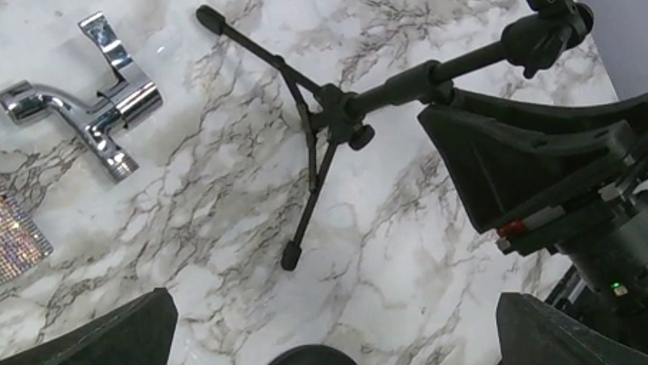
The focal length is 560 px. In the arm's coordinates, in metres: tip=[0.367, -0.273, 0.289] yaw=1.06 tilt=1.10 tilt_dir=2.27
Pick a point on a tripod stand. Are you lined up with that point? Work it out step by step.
Tripod stand: pixel (331, 116)
Where the gripper would land, going straight down: (123, 302)
Offset right in the picture ≈ 0.126 m
Offset up in the picture ≈ 0.134 m
Picture right, in the arm's axes = (cos(yaw), sin(yaw)) = (cos(1.06), sin(1.06)) = (0.489, 0.872)
Picture up, in the arm's axes = (-sin(yaw), cos(yaw)) = (-0.872, 0.489)
Move = offset right × picture right + offset up × picture up = 0.126 × (0.489, 0.872) + 0.134 × (-0.872, 0.489) = (-0.055, 0.175) m
Target = tip + move = (0.367, -0.273) + (-0.055, 0.175) = (0.312, -0.098) m
Length of the move = √((-0.055)² + 0.175²) = 0.183 m
Lined up (within 0.02 m)? 0.183 ≥ 0.02, so no
